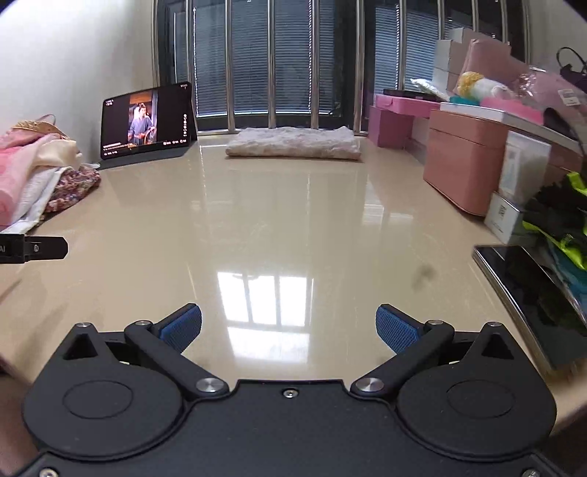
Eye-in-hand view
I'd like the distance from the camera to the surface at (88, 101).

The camera is 58.0 centimetres from the surface at (88, 101).

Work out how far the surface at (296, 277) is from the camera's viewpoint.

The camera is 22.0 centimetres from the surface at (296, 277).

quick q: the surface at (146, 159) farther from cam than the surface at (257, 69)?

no

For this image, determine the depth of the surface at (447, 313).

17.6 centimetres from the camera.

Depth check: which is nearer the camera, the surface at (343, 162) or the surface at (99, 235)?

The surface at (99, 235) is nearer the lens.

